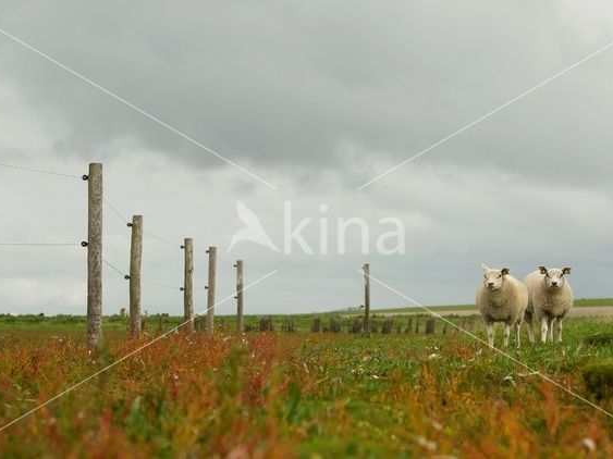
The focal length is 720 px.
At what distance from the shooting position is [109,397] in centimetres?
891

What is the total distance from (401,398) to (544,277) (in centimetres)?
1179

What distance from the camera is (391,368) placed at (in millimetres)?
13351

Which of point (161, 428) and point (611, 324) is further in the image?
point (611, 324)

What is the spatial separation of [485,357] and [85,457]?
1082cm

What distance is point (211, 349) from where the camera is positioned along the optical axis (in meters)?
17.7

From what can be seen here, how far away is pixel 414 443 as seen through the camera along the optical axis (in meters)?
6.63

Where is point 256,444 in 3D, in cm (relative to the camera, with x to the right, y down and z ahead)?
(-38, 164, 549)

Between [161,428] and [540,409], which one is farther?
[540,409]

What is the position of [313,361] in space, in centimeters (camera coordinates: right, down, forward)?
(14, 288, 1566)

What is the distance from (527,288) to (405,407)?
1440cm

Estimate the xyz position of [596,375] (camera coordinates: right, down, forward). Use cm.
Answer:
(432, 219, 1067)

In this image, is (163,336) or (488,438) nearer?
(488,438)

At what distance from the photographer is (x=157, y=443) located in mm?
5495

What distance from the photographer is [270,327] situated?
46.8 m

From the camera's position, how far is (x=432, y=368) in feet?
42.2

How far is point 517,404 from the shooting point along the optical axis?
1013cm

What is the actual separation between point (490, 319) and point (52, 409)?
13485 millimetres

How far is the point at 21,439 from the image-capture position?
6341 millimetres

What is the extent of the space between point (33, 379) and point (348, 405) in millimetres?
7815

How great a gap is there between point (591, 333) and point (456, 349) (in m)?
7.45

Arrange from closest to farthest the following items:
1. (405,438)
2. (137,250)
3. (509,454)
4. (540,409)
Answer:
(509,454)
(405,438)
(540,409)
(137,250)

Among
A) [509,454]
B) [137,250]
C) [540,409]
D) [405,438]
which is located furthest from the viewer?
[137,250]
